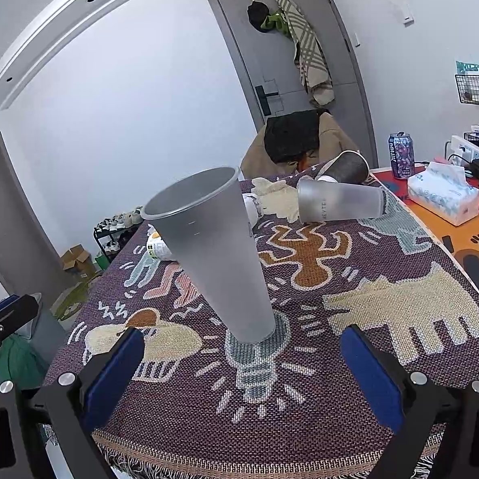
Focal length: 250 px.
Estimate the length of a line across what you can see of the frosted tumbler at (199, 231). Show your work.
Physical size ≈ 14.6 cm
Opposite edges: (187, 177), (220, 318)
Size in pixels = √((220 - 187)² + (318 - 177)²) = 145 px
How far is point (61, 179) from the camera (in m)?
1.946
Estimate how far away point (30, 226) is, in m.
1.968
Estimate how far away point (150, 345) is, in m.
0.316
